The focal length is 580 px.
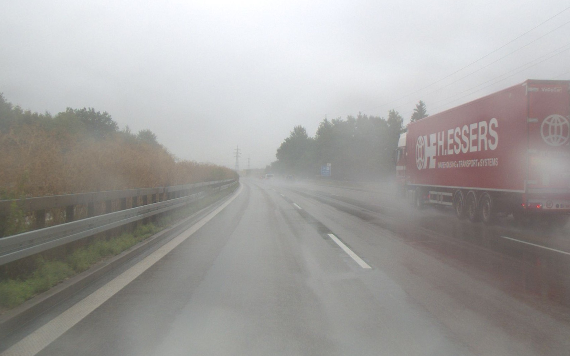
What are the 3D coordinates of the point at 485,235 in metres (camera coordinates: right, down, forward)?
(5.18, 1.41, 14.95)

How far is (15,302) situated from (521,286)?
1239 centimetres

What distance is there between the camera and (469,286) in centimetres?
823

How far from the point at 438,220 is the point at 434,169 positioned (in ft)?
7.55

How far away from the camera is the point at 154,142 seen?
2196 cm

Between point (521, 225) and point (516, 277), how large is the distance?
1.27 meters

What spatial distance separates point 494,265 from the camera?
1774 centimetres

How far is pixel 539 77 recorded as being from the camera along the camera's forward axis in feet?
48.4

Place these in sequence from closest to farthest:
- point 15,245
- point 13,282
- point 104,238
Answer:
point 13,282 < point 15,245 < point 104,238

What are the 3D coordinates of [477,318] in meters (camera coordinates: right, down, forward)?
(2.11, 1.46, 6.36)

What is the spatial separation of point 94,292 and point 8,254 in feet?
3.93

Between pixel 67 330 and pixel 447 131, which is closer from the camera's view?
pixel 67 330

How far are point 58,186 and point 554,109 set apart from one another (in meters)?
11.8

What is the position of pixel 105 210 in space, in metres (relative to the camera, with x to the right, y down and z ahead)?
(-4.40, 0.76, 14.12)

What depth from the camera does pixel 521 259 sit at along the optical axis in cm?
1475

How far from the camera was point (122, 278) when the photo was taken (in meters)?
8.73

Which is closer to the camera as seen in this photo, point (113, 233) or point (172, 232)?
point (113, 233)

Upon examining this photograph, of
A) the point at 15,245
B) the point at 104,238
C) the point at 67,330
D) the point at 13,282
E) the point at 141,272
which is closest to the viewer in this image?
the point at 67,330

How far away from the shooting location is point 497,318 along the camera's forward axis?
638cm

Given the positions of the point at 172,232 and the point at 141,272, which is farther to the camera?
the point at 172,232

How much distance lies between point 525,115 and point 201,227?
9741 millimetres

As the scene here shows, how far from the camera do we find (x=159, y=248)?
39.0 ft

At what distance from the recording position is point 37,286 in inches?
280
